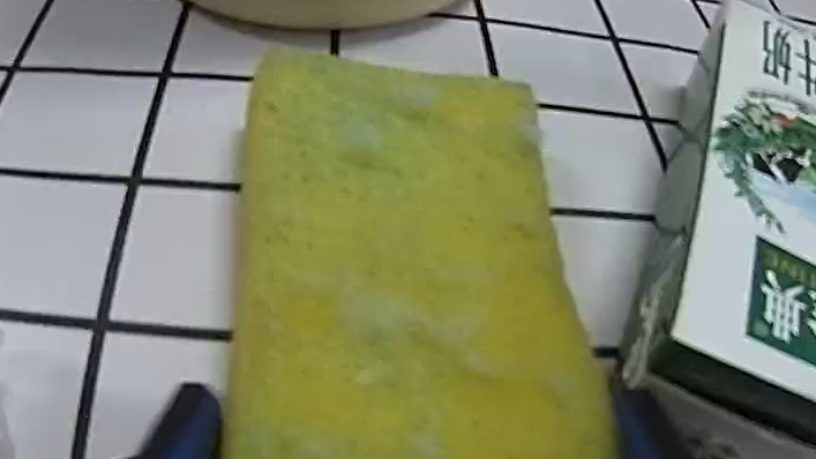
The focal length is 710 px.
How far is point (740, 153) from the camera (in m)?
0.136
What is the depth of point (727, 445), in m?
0.118
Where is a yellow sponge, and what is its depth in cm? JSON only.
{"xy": [419, 385], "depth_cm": 11.0}
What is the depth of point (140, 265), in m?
0.141
